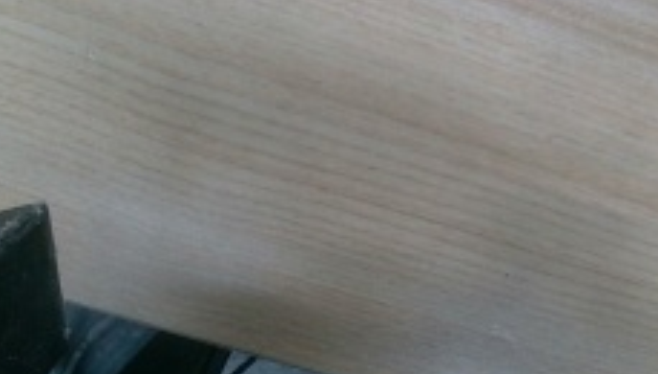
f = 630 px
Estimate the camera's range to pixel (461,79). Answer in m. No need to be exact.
About 0.12 meters.
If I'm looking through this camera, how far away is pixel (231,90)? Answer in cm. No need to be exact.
Looks like 12 centimeters.
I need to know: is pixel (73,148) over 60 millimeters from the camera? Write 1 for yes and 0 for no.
1
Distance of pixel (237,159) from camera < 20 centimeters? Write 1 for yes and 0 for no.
1
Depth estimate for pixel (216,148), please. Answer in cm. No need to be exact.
It's 12 centimeters away.
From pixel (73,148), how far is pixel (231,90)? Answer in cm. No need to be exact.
Around 3 centimeters.
